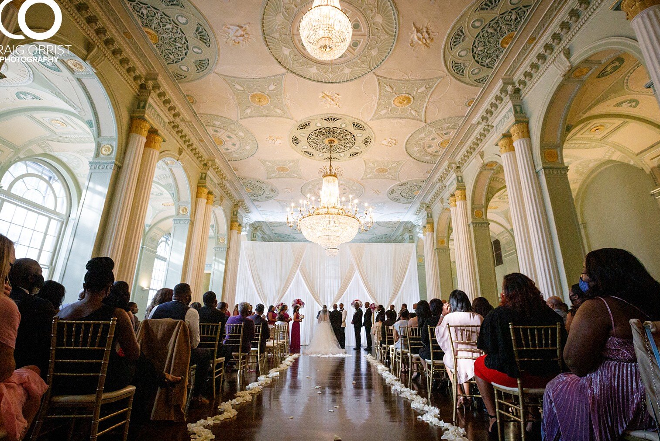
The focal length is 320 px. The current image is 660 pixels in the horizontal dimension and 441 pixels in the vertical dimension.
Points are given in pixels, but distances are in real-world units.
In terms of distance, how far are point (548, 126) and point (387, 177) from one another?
15.8ft

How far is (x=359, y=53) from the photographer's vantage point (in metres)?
5.02

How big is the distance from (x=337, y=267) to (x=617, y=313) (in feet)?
38.4

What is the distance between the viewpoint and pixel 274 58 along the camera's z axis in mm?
5189

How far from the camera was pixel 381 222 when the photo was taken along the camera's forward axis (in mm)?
12867

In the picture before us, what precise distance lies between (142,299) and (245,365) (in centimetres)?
913

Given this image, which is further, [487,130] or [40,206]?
[40,206]

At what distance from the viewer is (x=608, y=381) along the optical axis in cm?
147

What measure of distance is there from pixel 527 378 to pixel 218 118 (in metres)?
6.77

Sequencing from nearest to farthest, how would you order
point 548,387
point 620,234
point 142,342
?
point 548,387 → point 142,342 → point 620,234

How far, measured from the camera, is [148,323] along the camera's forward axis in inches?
107

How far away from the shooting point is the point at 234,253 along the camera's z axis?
10287 millimetres

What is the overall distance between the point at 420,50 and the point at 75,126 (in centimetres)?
772

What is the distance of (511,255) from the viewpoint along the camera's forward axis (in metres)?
12.4

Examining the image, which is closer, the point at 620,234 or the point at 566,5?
the point at 566,5

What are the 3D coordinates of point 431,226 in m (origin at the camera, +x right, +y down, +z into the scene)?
(3.20, 0.18, 9.98)

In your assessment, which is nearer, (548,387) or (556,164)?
(548,387)

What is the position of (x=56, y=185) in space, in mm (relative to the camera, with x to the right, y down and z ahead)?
(-7861, -995, 9300)

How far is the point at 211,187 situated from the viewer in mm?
8476

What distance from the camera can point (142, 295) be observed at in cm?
1198

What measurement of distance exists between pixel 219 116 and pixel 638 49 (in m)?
6.53

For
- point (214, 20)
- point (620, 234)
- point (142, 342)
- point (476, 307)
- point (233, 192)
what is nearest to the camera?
point (142, 342)

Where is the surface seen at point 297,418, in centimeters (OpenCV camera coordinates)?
(-26, 165, 266)
